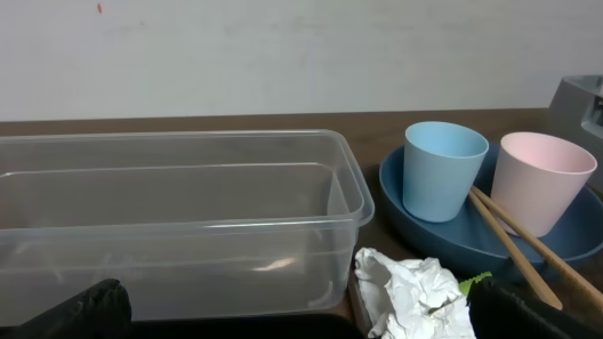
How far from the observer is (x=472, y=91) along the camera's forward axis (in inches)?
24.82

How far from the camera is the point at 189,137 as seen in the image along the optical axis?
32.7 cm

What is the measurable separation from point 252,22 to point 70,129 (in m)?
0.32

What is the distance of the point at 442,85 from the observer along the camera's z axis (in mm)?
618

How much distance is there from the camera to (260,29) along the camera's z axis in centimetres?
54.0

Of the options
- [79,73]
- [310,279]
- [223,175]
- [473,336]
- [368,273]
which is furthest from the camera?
[79,73]

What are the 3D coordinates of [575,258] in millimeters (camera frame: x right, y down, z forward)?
(204, 67, 277)

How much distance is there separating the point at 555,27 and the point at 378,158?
380 mm

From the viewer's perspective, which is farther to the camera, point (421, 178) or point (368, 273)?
point (421, 178)

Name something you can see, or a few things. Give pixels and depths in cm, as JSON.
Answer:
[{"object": "tissue", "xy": [420, 303], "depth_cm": 24.7}, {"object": "tub", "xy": [146, 212], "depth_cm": 35.8}]

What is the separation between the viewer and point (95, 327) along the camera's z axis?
8.0cm

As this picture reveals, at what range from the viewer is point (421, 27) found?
1.858ft

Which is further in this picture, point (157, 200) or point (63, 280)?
point (157, 200)

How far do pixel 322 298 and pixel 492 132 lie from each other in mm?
430

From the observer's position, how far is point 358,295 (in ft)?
0.96

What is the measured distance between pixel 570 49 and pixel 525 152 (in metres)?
0.39

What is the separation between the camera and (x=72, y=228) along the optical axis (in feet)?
0.71

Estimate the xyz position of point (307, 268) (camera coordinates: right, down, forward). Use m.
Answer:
(0.004, 0.069, 0.260)
